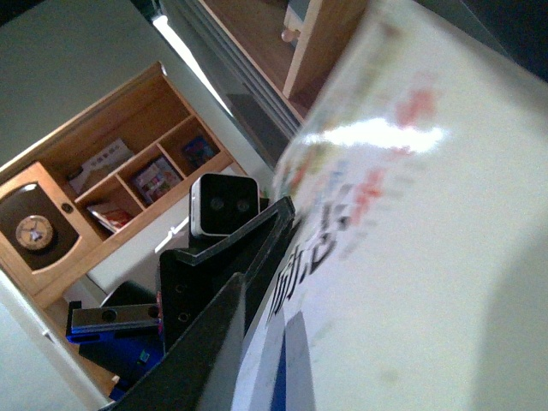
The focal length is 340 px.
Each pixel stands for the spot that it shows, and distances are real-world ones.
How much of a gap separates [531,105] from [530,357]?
6.5 centimetres

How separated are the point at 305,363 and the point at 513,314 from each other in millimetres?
53

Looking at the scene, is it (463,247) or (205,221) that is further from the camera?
(205,221)

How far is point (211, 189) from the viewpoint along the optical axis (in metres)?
0.235

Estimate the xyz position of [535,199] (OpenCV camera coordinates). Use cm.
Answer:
(5.8, -0.2, 7.5)

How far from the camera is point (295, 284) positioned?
0.439ft

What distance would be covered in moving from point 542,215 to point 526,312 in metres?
0.022

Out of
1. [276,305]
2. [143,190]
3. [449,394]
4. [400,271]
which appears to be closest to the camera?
[449,394]

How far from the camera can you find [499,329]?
0.068 meters

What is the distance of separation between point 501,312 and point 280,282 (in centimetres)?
9.4

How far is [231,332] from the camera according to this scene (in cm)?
8.3

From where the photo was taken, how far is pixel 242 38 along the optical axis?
0.663 m

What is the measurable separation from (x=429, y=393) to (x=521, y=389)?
0.018m

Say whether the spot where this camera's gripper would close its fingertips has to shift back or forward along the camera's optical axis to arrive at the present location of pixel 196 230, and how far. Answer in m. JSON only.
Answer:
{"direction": "forward", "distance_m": 0.127}

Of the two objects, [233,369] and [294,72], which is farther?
[294,72]

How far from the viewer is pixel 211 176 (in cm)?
23.7

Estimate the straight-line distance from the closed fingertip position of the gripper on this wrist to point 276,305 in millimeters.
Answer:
41

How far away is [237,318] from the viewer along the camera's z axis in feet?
0.290

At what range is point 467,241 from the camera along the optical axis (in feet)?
0.272

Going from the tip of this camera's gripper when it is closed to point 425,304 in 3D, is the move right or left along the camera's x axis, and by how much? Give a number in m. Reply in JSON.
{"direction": "right", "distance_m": 0.029}

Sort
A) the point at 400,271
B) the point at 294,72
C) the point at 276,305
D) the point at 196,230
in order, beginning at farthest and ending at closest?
1. the point at 294,72
2. the point at 196,230
3. the point at 276,305
4. the point at 400,271

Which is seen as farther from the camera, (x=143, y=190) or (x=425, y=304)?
(x=143, y=190)

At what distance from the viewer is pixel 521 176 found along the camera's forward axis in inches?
3.15

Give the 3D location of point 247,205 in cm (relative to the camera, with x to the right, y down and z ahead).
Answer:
(-1.8, -0.3, 24.2)

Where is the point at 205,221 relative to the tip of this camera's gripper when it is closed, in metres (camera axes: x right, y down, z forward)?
(-0.053, -0.015, 0.128)

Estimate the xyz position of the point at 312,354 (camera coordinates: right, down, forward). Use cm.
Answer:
(1.1, 4.2, 9.9)
